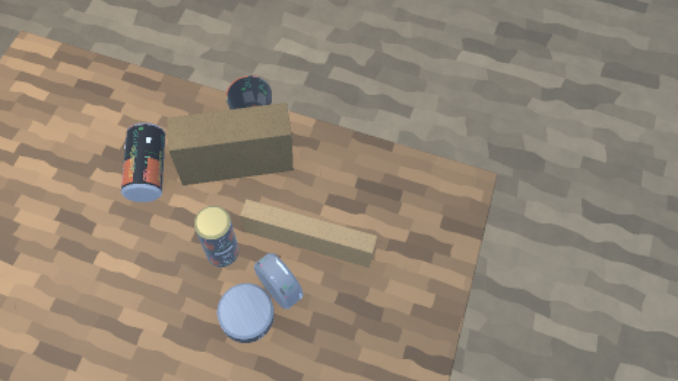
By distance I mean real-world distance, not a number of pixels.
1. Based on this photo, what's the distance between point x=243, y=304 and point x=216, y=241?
0.114 m
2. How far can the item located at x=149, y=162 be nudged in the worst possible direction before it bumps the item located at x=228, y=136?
0.023 m
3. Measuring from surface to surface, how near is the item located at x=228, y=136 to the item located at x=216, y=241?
0.103 m
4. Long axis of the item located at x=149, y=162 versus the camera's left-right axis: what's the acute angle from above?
86 deg
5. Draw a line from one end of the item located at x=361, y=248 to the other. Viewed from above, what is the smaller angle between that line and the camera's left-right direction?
16 deg
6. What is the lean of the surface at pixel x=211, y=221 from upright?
90 deg
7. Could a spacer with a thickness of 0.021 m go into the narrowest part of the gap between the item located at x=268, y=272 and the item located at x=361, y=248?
yes
